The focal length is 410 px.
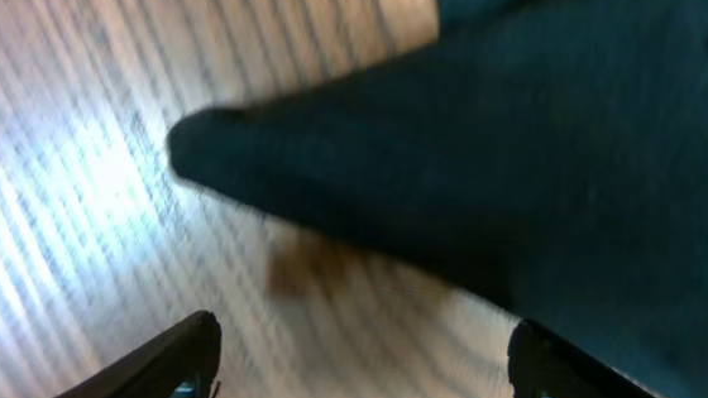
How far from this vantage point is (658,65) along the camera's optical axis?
100mm

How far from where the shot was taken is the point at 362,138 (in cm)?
10.2

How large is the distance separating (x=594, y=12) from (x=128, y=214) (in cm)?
12.9

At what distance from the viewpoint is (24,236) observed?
0.366 feet

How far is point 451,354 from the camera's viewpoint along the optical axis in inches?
4.85

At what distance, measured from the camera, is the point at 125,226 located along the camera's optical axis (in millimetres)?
112

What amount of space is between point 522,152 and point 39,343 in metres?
0.143

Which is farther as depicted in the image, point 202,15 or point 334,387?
point 334,387

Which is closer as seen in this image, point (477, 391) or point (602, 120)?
point (602, 120)

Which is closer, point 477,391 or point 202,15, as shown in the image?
point 202,15

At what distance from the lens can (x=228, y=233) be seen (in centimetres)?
11.3

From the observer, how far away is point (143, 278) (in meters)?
0.115

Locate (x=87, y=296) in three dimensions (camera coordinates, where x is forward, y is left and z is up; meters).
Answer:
(0.116, 0.074, -0.027)

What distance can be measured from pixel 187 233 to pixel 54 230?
0.035m

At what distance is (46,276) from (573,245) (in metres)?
0.144

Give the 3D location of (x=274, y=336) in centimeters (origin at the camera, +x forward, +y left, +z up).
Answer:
(12.0, 2.3, -4.0)

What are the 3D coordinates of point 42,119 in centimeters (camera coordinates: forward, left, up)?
(10.5, 7.8, 2.0)

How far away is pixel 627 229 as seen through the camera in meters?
0.110

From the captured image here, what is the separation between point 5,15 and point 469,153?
4.62 inches

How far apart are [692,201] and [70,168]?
167 mm

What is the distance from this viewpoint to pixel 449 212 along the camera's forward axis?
0.107 metres
